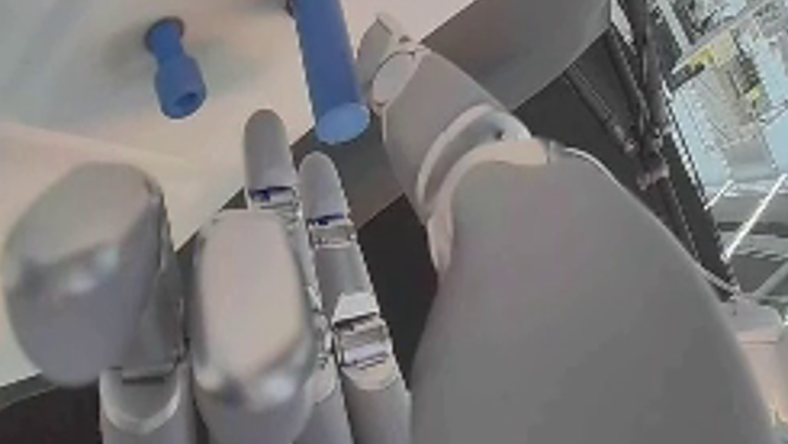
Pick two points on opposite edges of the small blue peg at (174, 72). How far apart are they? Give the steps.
Actual size ≈ 2.5 cm
Edge pixels: (157, 20), (189, 114)
Apparent size = √((189 - 157)² + (114 - 20)²) = 99 px
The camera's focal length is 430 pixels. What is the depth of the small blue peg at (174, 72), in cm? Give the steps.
Distance from the camera = focal length · actual size / apparent size = 430 · 2.5 / 99 = 10.9 cm
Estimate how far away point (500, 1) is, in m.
0.26
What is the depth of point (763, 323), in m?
0.38
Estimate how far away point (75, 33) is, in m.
0.08
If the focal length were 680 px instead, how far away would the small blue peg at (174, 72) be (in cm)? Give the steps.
Distance from the camera = focal length · actual size / apparent size = 680 · 2.5 / 99 = 17.2 cm
